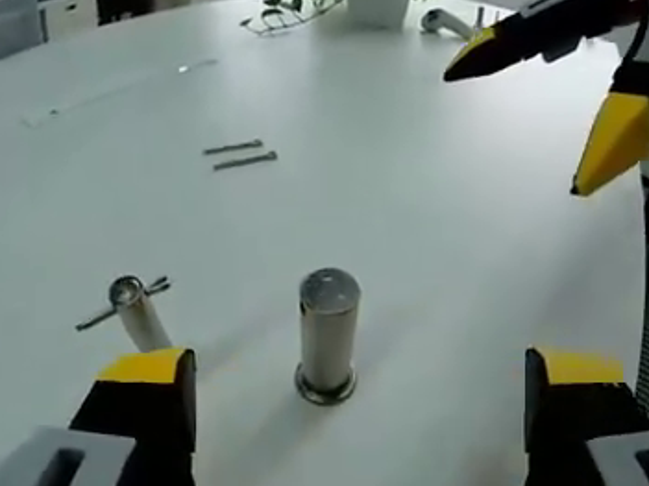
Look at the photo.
* **the point at (239, 100) distance to camera:** 39.9 cm
* **the point at (415, 298) z-depth:** 20.7 cm
* **depth to the point at (428, 146):** 33.6 cm
* **the point at (535, 159) z distance from camera:** 32.9 cm
* **depth reading for the point at (243, 483):** 13.2 cm
* **closer one (the point at (139, 377), the point at (235, 237)):** the point at (139, 377)
